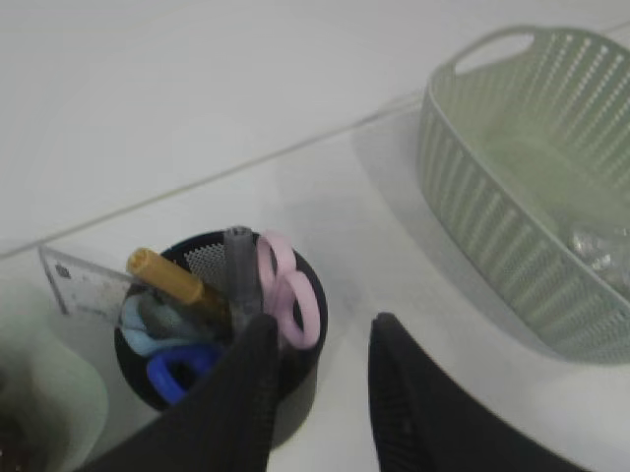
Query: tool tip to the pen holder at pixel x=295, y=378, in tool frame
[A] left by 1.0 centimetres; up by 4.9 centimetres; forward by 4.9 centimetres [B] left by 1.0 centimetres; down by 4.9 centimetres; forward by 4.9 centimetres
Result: B
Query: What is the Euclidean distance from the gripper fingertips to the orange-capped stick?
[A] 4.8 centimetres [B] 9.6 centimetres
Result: B
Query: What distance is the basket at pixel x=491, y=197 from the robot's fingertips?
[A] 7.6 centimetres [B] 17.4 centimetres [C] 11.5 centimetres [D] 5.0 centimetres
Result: B
